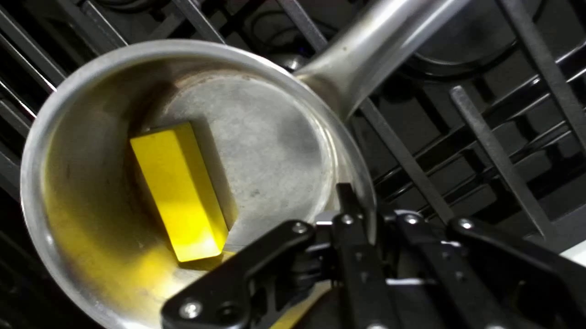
(1) please estimate depth for pixel (154, 50)
Solution: 14 centimeters
(2) Say the depth of pixel (344, 226).
Solution: 12 centimeters
(3) closer one? pixel (375, 177) / pixel (359, 245)
Solution: Pixel (359, 245)
(4) What distance separates pixel (488, 167) from the camera?
Solution: 27 centimeters
(5) How far does the camera sit from pixel (522, 62)?
Solution: 24 centimeters
(6) What is the depth value of pixel (573, 34)?
Solution: 23 centimeters
